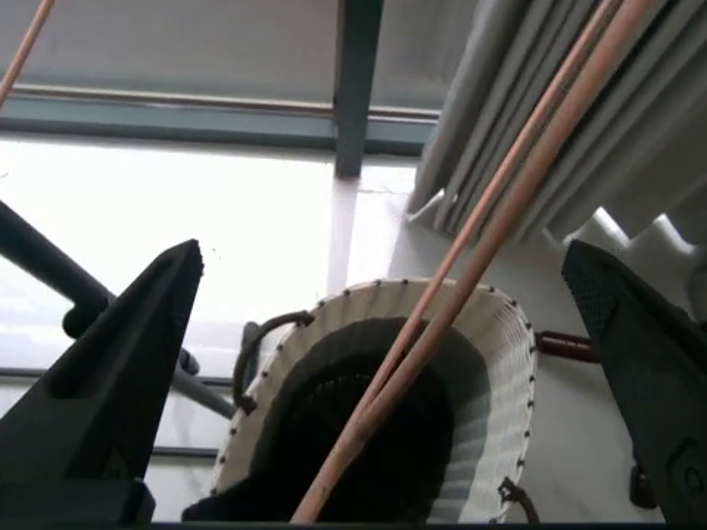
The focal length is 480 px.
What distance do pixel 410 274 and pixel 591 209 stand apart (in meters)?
0.420

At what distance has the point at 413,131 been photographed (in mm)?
1231

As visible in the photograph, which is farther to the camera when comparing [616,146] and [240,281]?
[240,281]

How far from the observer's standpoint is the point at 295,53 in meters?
1.092

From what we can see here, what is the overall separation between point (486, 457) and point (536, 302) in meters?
0.547

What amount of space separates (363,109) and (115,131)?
66.1 centimetres

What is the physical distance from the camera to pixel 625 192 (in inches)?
42.31

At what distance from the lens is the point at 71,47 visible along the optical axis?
1.084m

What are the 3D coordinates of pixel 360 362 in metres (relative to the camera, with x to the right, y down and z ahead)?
(0.014, 0.191, 0.934)

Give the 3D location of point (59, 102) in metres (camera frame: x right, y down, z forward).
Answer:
(-0.749, -0.416, 1.194)

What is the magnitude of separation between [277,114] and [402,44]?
14.31 inches

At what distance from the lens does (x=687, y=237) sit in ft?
3.893

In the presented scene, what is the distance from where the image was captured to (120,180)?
3.874ft

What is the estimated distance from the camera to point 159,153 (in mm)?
1215

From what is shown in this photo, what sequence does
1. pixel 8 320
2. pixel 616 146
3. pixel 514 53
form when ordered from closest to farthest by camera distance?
pixel 514 53
pixel 616 146
pixel 8 320

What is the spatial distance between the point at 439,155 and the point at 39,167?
0.989m

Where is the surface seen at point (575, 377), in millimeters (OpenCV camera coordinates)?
(500, 253, 1076)

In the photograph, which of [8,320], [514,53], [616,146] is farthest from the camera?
[8,320]

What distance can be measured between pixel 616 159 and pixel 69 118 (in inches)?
49.16

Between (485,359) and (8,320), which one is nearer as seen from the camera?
(485,359)

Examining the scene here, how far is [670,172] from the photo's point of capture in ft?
3.215

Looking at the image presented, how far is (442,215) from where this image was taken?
1.136 m

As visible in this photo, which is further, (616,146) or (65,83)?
(65,83)
